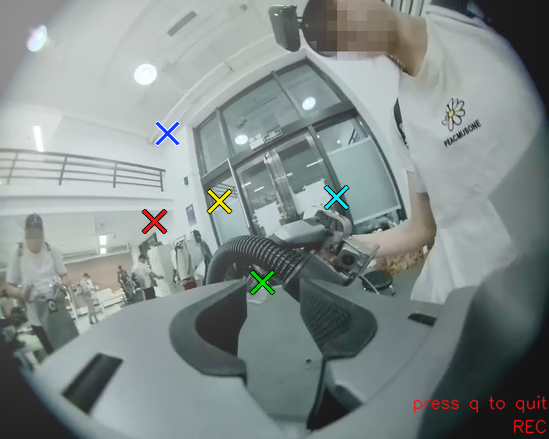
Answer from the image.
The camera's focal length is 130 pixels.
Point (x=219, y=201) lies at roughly 3.00 m from the camera.
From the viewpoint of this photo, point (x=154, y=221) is 3.39 m away.
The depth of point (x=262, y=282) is 2.54 m.
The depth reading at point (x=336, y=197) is 1.99 m.
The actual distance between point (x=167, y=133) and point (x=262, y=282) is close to 4.98 m.
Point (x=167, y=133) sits 2.93 m from the camera.
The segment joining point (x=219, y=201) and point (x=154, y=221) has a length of 2.65 m.
